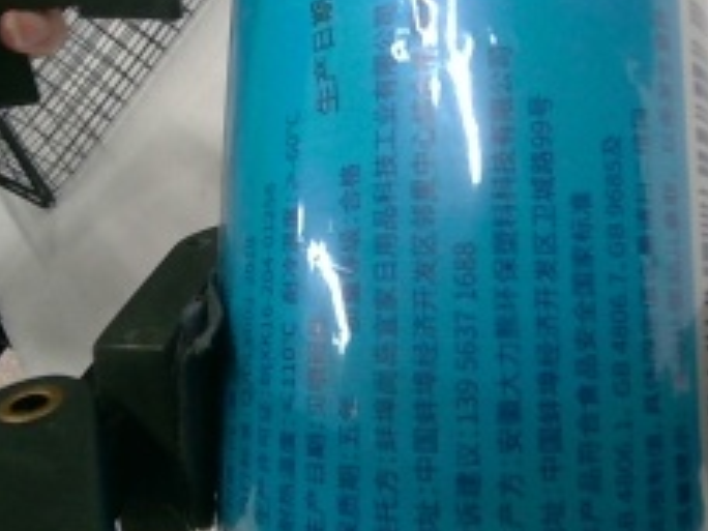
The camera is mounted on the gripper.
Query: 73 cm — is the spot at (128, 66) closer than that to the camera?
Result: yes
